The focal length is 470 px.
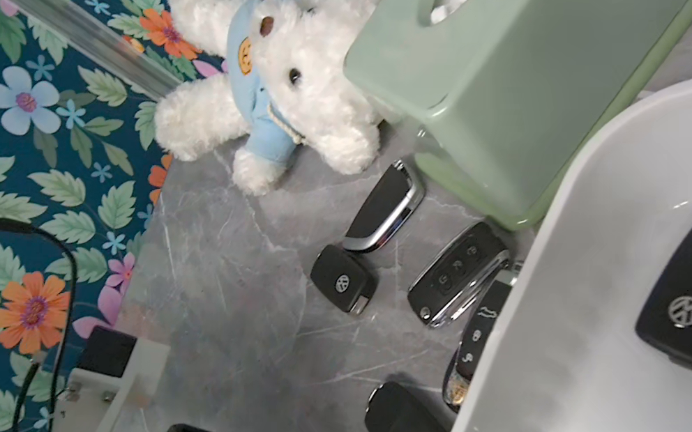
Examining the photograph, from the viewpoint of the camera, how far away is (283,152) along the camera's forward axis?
443 millimetres

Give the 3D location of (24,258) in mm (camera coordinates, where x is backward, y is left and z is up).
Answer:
(-641, 430, -56)

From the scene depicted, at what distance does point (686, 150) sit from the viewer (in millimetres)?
196

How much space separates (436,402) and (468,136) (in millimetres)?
142

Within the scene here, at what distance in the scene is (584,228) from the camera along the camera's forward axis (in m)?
0.20

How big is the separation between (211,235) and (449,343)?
1.113 feet

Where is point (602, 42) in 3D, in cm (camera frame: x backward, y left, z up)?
(-23.9, -12.8, 7.9)

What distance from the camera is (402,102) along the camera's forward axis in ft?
0.78

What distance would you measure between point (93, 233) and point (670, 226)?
2.339 ft

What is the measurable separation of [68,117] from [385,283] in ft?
1.93

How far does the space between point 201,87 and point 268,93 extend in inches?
5.38

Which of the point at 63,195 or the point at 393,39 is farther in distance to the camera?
the point at 63,195

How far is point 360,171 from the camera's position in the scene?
1.288 feet

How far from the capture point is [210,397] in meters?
0.41

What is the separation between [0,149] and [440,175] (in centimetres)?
60.9

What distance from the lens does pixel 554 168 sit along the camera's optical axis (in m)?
0.26

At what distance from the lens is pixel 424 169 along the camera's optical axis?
0.34 meters

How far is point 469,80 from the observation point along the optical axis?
0.710ft

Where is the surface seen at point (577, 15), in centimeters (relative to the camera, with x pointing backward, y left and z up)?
(-22.6, -10.8, 8.6)

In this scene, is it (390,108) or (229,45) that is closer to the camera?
(390,108)

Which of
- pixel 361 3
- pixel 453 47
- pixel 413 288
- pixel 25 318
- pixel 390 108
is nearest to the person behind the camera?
pixel 453 47

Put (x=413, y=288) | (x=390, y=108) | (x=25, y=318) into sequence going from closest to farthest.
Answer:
(x=390, y=108) < (x=413, y=288) < (x=25, y=318)

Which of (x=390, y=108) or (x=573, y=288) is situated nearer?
(x=573, y=288)
